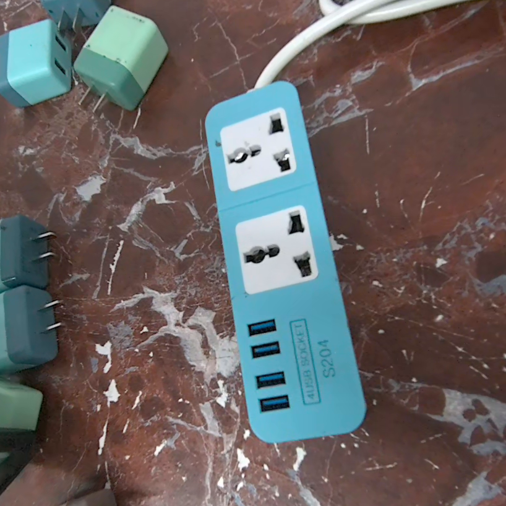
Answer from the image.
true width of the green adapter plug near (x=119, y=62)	4.6 centimetres.
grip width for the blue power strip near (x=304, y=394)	4.8 centimetres.
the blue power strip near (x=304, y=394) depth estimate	17.7 centimetres.
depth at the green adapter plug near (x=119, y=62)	25.1 centimetres.
